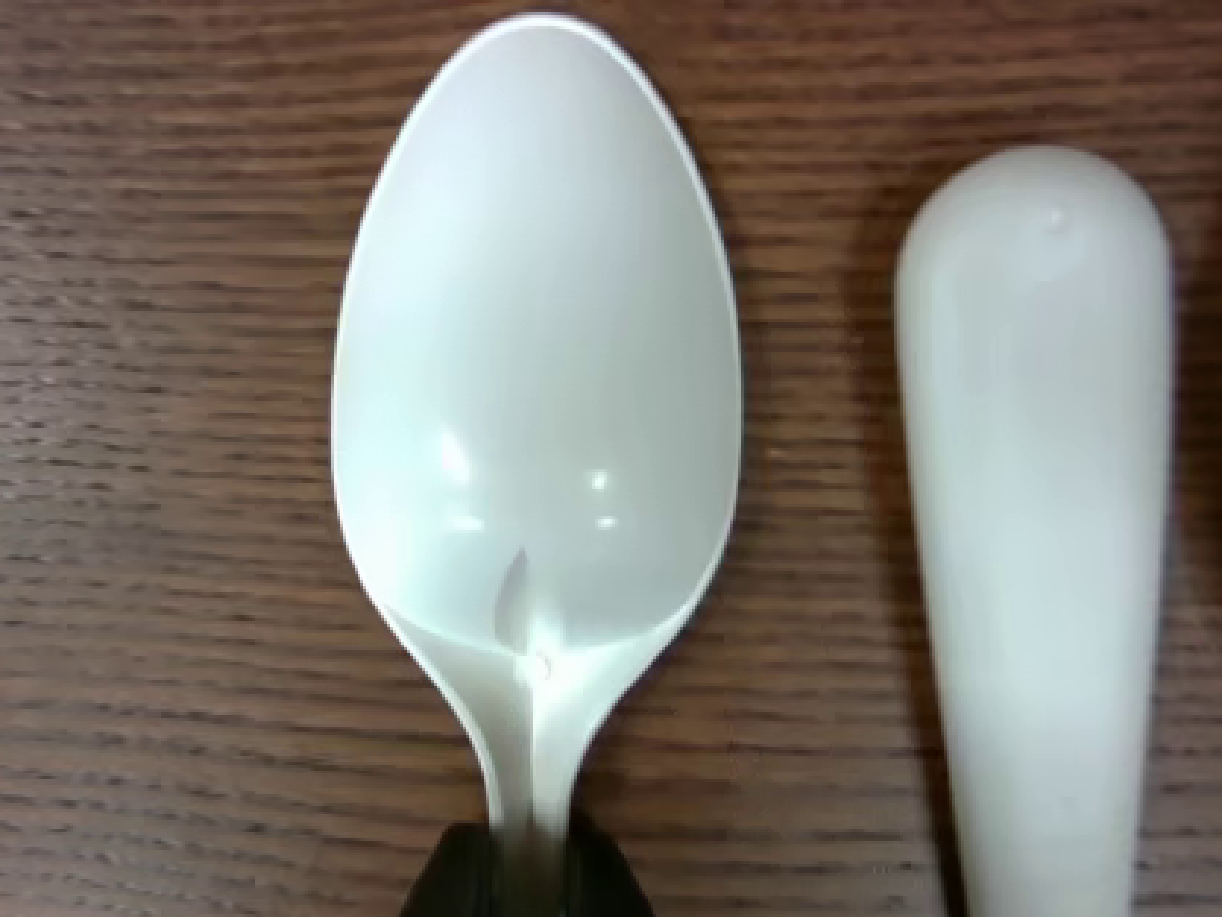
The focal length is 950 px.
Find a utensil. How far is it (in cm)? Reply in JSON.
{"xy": [540, 399], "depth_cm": 8.5}
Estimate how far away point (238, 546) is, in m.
0.093
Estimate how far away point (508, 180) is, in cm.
8.2
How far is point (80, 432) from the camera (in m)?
0.092
